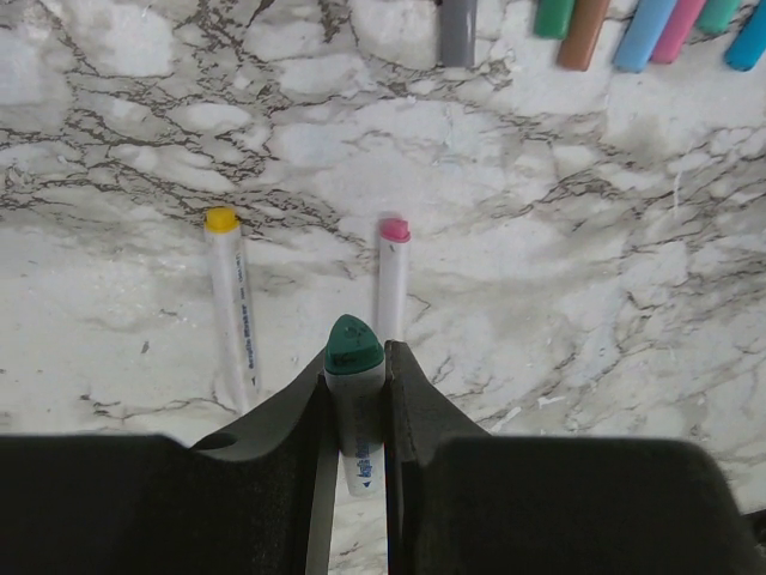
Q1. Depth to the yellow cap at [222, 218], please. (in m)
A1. 0.175 metres

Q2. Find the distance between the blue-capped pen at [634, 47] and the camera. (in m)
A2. 0.188 metres

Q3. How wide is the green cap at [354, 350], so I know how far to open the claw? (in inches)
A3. 0.5 inches

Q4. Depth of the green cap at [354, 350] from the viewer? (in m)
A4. 0.099 metres

